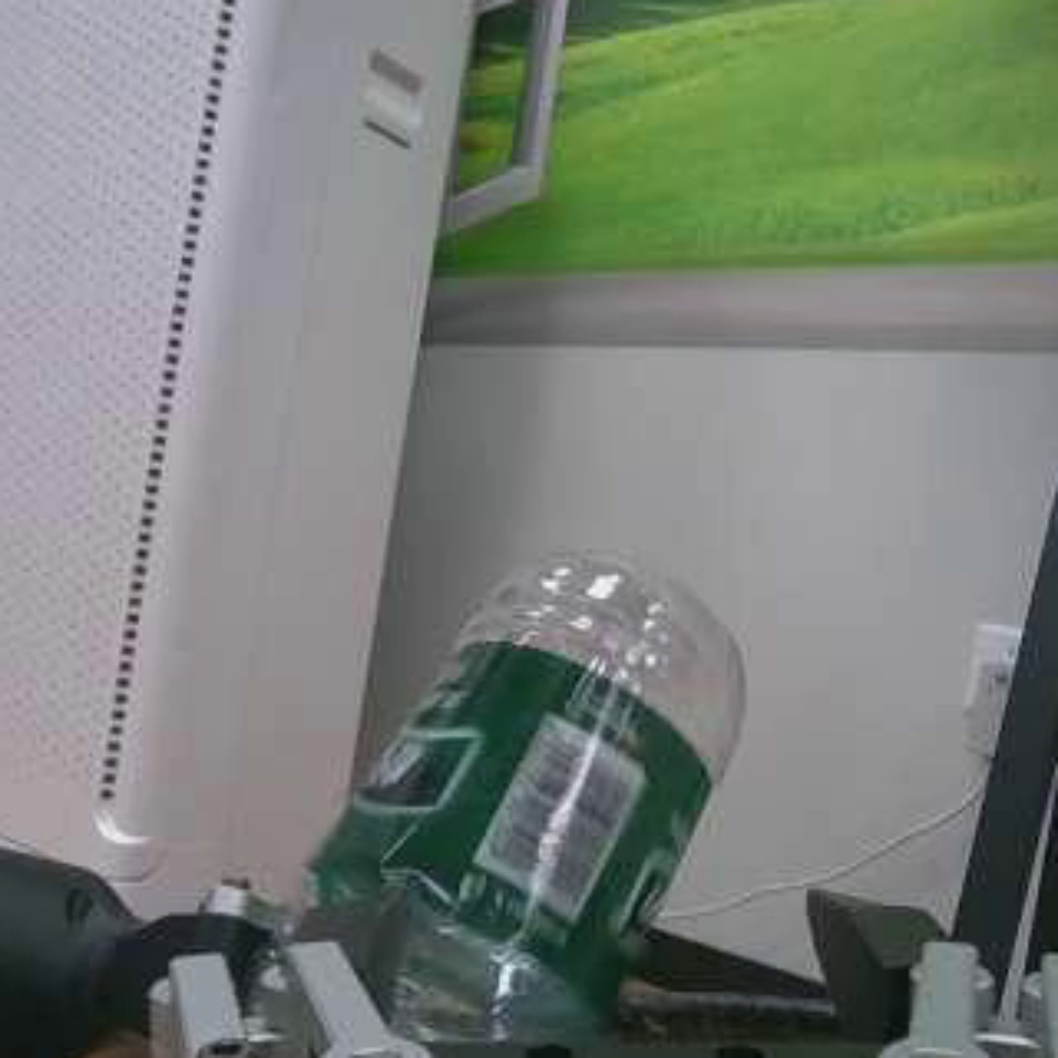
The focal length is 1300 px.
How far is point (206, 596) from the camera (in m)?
1.141
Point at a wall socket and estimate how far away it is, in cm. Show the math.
Position in the image: (980, 689)
Edges: (974, 751), (999, 627)
Apparent span = sqrt((999 - 974)^2 + (751 - 627)^2) = 126 px
Physical span: about 11.8 cm
Distance from the camera = focal length * physical span / apparent span = 1300 * 11.8 / 126 = 121.7 cm
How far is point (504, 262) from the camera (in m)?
1.590
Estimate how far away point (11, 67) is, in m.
1.270
